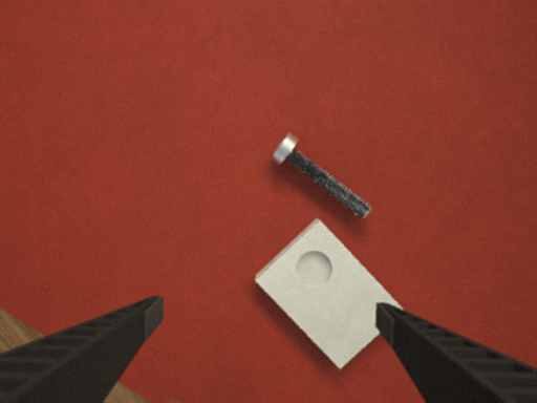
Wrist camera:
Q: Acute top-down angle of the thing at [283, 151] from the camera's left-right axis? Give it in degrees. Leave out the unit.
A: 37
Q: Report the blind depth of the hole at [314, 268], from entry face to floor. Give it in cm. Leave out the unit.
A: 0.5
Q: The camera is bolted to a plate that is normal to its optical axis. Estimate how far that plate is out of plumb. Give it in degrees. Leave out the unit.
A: 87
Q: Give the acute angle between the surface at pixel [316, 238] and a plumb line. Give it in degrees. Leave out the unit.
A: 90
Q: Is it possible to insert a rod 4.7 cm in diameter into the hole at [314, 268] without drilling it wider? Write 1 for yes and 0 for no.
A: 0
